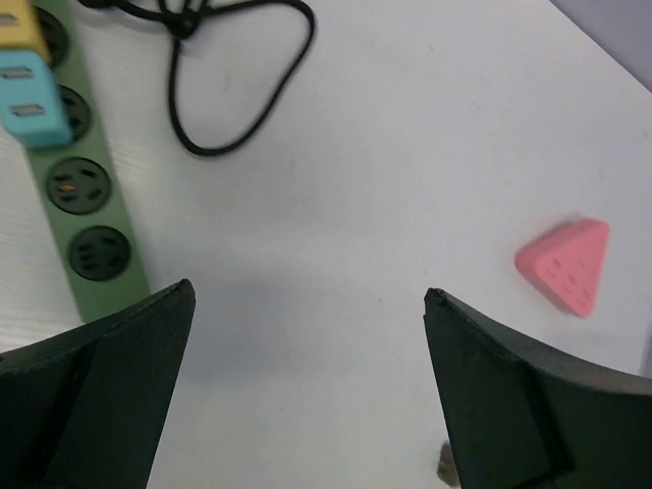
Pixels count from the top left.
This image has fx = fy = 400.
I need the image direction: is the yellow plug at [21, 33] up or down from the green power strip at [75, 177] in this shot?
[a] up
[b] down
[a] up
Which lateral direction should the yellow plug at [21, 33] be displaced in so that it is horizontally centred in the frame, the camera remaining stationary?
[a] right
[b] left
[a] right
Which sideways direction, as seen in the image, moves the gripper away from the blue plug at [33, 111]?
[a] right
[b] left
[a] right
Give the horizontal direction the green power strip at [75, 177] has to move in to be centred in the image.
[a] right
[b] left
[a] right
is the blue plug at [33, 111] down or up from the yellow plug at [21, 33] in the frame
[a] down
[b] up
[a] down
